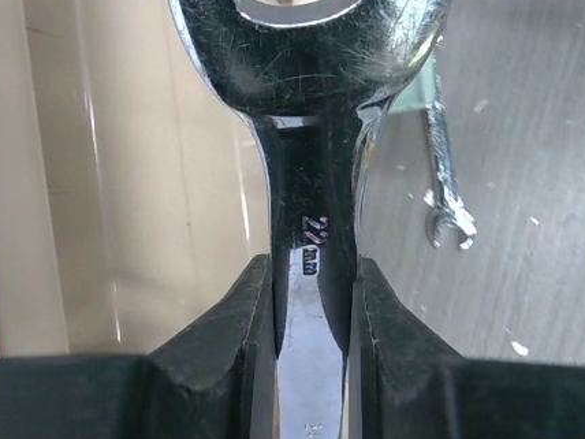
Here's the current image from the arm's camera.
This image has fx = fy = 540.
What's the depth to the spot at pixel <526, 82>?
~12.3 inches
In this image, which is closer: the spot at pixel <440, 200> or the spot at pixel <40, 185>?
the spot at pixel <40, 185>
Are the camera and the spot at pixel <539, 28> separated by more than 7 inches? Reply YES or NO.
YES
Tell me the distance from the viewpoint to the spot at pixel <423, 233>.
~13.3 inches
